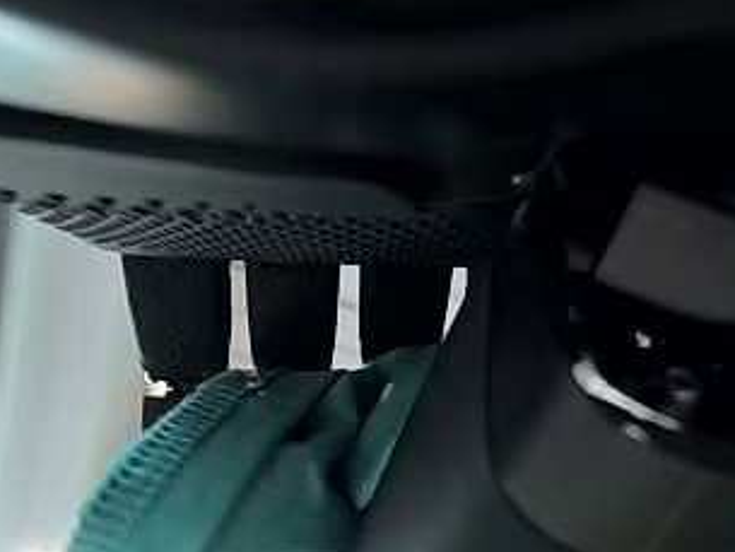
<question>how far is it the spot at pixel [471, 435] to the spot at pixel [471, 367]
Measure in m.</question>
<answer>0.007 meters</answer>
<question>What's the depth to the spot at pixel [471, 367] in m?</question>
<answer>0.070 meters</answer>
<question>What depth would a depth sensor at the camera report for the spot at pixel [8, 109] in m?</question>
<answer>0.060 meters</answer>
<question>Estimate how far from the lens the spot at pixel [449, 379] is. Measure in m.</question>
<answer>0.074 meters</answer>
<question>Depth reading at the spot at pixel [471, 435] in m?</question>
<answer>0.066 meters</answer>
<question>What is the distance between the camera and the spot at pixel [389, 186] in m?</question>
<answer>0.064 meters</answer>
<question>Find the distance between the spot at pixel [516, 220] and the camera. Measure in m.</question>
<answer>0.069 meters</answer>
<question>Along the viewing direction, how far away is the spot at pixel [454, 357] in m?</question>
<answer>0.074 meters</answer>
